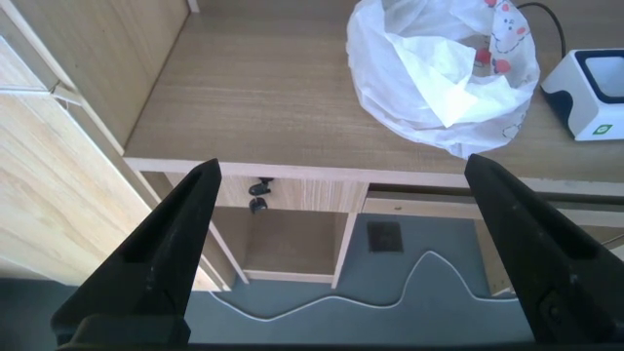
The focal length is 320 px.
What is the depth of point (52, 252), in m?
0.673
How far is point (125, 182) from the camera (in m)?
0.419
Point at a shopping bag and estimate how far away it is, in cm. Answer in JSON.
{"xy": [439, 68], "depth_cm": 34.6}
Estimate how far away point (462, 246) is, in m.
1.080
